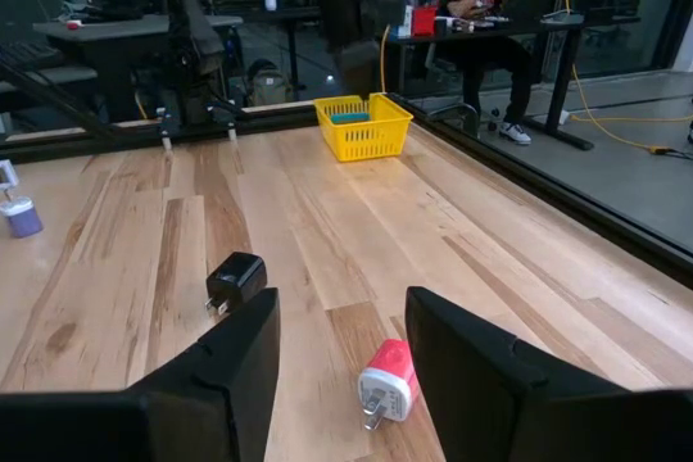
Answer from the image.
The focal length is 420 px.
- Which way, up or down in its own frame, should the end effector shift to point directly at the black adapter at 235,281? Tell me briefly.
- The gripper should go down.
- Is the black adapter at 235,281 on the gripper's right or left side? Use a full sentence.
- With respect to the fingers, the black adapter at 235,281 is located on the left.
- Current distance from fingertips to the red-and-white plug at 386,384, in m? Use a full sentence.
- The gap between the jaw tips and the red-and-white plug at 386,384 is about 0.131 m.
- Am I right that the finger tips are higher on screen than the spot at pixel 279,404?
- Yes.
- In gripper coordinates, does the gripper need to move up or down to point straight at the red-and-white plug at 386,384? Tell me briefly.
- Move the gripper down.
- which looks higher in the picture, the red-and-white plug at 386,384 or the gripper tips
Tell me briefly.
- The gripper tips are higher in the picture.
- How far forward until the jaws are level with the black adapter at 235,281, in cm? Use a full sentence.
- Projected onto the approach axis, the distance from the fingertips to the black adapter at 235,281 comes to 18.1 cm.
